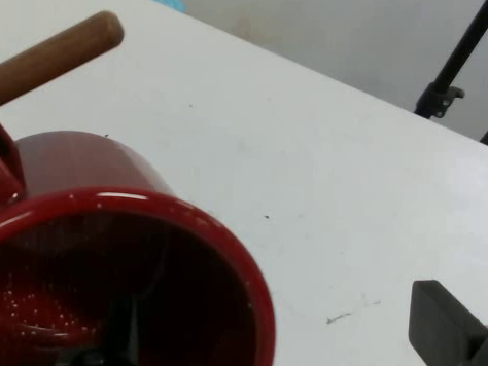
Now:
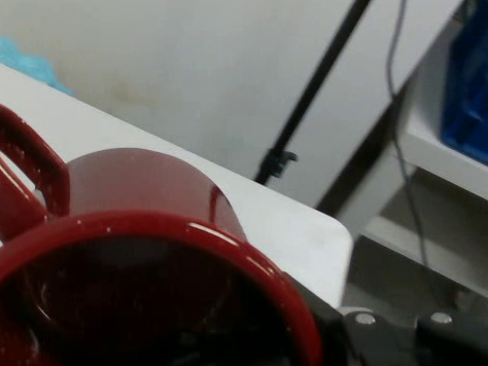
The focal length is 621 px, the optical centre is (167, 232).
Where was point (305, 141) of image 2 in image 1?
[461, 79]
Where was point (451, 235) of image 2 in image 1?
out of view
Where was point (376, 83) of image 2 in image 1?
out of view
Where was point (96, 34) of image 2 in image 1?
out of view
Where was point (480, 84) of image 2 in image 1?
out of view
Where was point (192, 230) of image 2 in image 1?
moved
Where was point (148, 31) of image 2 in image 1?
out of view
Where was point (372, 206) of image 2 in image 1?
out of view
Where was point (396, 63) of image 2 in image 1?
out of view
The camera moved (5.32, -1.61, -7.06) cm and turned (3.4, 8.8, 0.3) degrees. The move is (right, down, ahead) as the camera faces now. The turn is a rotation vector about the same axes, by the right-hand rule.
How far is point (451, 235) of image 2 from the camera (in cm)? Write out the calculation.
Match in image 1: out of view, so can't triangulate
Depth ~ 127.6 cm
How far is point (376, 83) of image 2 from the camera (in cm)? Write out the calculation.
Match in image 1: out of view, so can't triangulate
Depth ~ 102.1 cm
